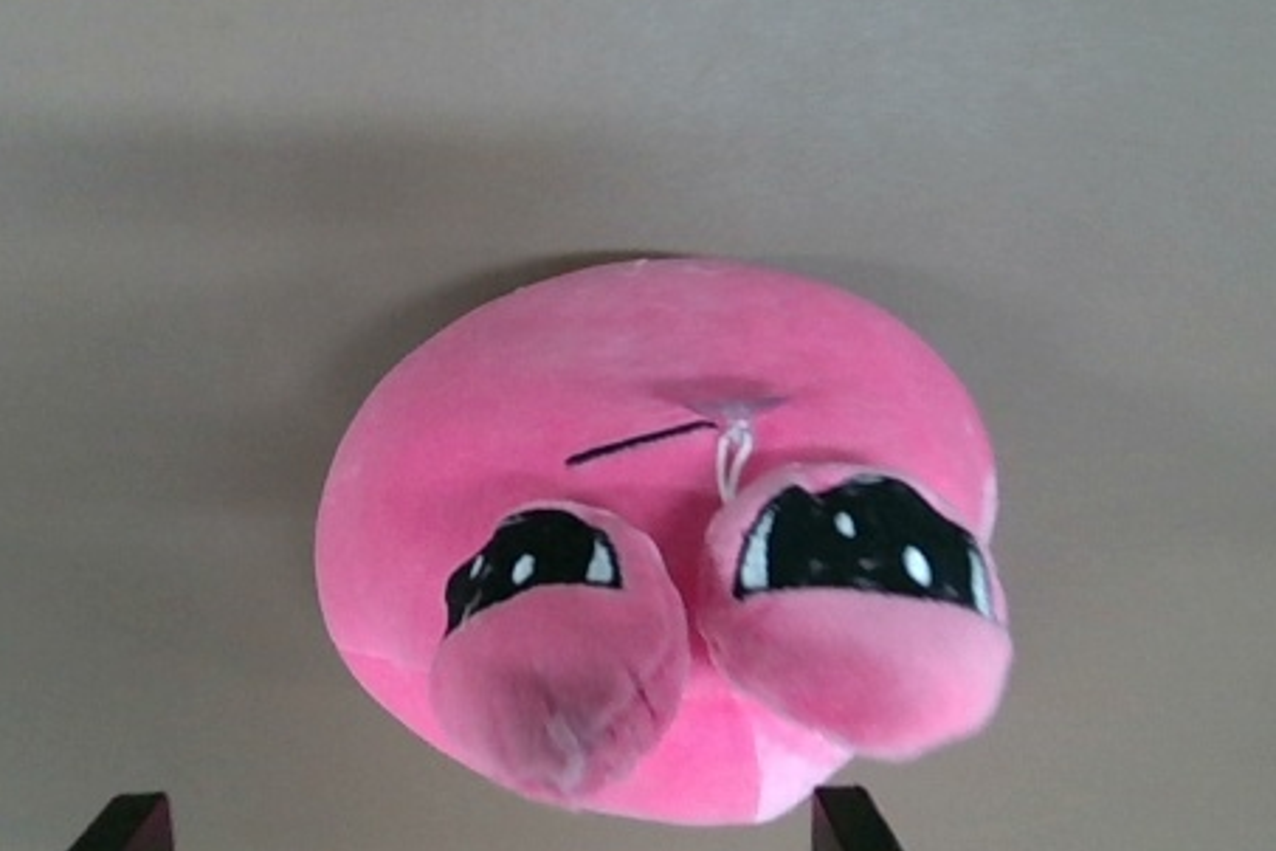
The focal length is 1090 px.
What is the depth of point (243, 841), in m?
0.418
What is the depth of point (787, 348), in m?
0.255
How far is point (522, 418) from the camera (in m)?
0.251
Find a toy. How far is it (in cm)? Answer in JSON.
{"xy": [657, 519], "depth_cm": 22.2}
